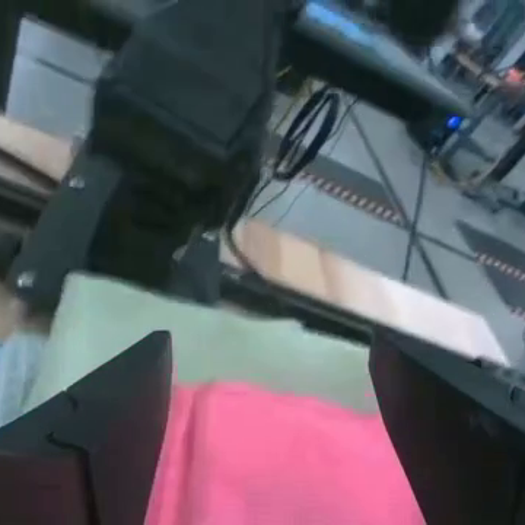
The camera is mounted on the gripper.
Along the approach axis only, how far from the fingertips to the pink towel at (269, 454)? In cm, please. Digits only.
4.5
gripper cam: up or down to line up with the pink towel at (269, 454)?
down
